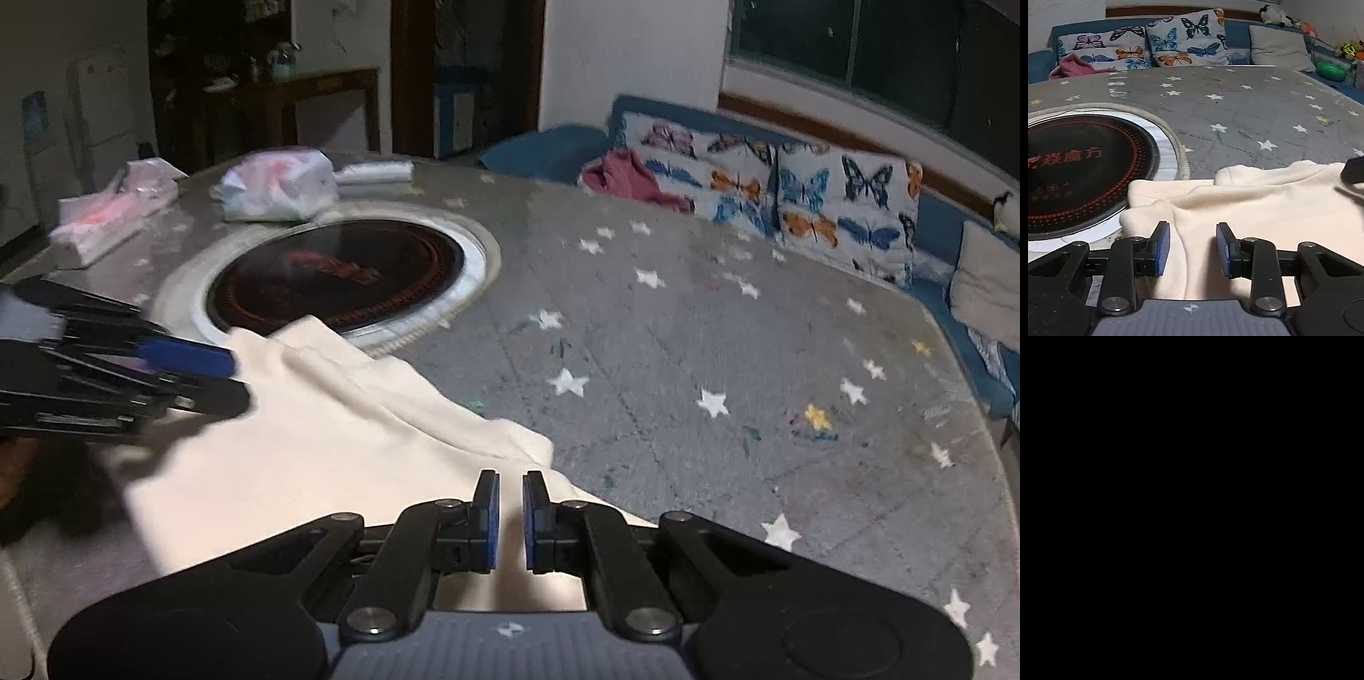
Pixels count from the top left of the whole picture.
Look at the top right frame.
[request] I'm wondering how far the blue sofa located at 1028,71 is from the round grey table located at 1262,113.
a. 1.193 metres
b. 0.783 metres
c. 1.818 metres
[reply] a
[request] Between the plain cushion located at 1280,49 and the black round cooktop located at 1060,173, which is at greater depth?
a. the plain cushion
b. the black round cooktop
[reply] a
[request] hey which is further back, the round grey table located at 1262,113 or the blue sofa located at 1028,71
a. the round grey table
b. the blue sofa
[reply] b
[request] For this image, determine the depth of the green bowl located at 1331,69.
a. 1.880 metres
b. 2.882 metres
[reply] a
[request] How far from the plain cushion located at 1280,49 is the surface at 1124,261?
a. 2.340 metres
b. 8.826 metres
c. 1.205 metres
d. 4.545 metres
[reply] a
